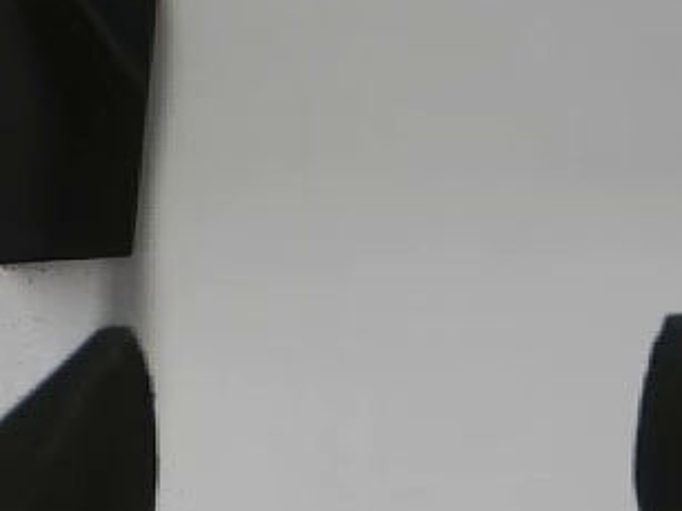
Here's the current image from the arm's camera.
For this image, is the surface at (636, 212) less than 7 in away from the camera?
No
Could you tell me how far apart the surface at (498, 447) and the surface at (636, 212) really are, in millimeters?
112 mm
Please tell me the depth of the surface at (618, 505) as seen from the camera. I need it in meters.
0.354 m
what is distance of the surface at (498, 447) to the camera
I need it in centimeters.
36.6 cm
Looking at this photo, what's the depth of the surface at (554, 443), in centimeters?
36.6 cm
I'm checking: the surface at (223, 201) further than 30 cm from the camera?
Yes
